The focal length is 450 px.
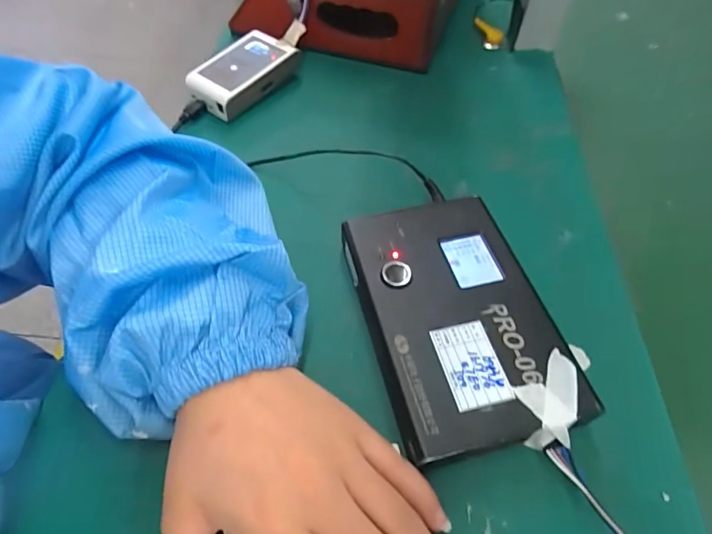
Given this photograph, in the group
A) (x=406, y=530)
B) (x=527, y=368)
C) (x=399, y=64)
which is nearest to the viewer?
(x=406, y=530)

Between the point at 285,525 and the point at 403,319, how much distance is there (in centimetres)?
11.7

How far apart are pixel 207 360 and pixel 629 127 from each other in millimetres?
644

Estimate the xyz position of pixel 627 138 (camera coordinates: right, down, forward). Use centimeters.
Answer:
(37.7, -17.8, 61.9)

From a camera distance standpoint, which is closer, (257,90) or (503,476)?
(503,476)

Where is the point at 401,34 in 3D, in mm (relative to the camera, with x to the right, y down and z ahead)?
(43, -219, 421)

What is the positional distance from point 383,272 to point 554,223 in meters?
0.149

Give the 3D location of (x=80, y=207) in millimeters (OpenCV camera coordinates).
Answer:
(-155, -33, 251)

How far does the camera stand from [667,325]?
0.646 metres

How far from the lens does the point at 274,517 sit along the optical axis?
17.8cm

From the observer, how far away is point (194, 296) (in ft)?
0.687

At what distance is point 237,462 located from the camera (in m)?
0.188

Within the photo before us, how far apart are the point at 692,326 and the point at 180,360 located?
696mm

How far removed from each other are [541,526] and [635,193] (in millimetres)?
587

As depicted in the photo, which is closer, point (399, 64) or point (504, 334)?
point (504, 334)

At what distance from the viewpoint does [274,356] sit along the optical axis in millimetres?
220

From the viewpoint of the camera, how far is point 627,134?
61.6 cm

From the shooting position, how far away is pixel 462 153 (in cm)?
37.5

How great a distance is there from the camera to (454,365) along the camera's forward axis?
0.775ft

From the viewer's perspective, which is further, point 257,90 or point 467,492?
point 257,90

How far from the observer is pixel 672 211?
2.072 feet

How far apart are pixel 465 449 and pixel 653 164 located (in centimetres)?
59.4

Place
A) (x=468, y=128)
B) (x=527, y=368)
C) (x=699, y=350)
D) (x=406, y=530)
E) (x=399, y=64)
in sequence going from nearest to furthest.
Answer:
(x=406, y=530), (x=527, y=368), (x=468, y=128), (x=399, y=64), (x=699, y=350)
